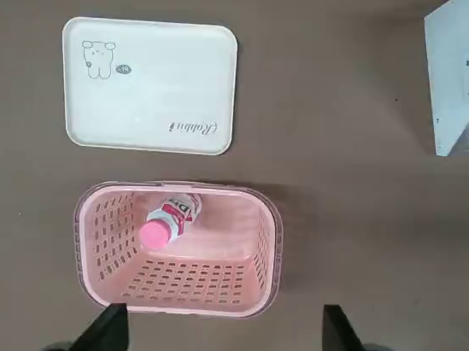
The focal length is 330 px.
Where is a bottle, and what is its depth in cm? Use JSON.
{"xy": [178, 212], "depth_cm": 49.5}
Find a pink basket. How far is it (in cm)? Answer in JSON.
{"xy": [219, 270], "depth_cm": 63.5}
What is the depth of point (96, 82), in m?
0.60
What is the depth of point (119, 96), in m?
0.60
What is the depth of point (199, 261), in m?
0.65
